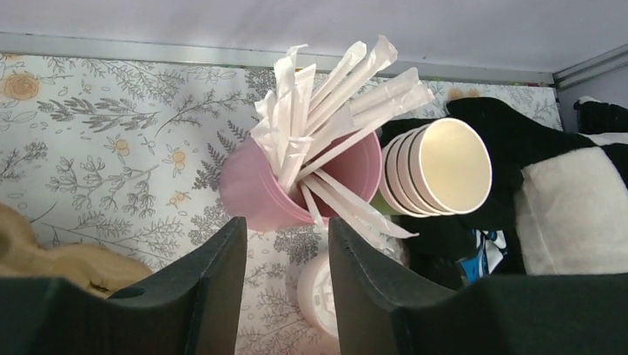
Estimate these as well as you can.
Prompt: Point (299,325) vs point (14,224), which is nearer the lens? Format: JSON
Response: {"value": "point (14,224)"}

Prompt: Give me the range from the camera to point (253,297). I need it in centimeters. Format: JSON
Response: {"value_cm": 40.3}

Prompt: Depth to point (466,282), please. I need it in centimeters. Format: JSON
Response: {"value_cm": 47.2}

